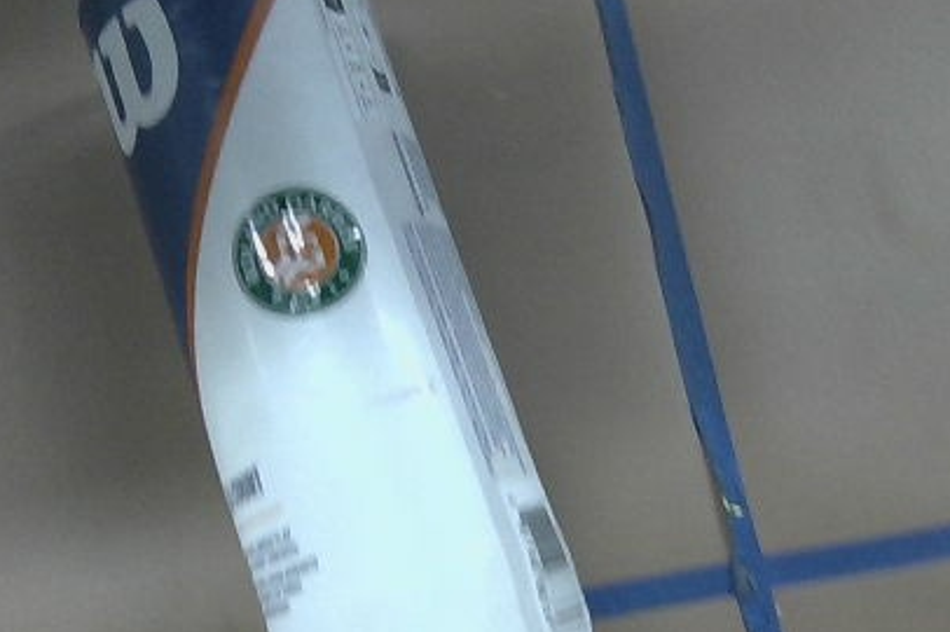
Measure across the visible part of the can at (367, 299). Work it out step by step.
Actual span: about 6.7 cm
Endpoints: (193, 360), (462, 266)
Span in the image = sqrt((462 - 193)^2 + (360 - 266)^2) = 285 px
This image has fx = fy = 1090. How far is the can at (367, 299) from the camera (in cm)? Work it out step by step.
Depth = focal length * actual span / span in the image = 1090 * 6.7 / 285 = 25.6 cm
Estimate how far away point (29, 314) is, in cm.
31.0
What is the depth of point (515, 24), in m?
0.335
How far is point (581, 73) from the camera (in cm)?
33.3
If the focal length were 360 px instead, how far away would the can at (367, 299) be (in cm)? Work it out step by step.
Depth = focal length * actual span / span in the image = 360 * 6.7 / 285 = 8.5 cm
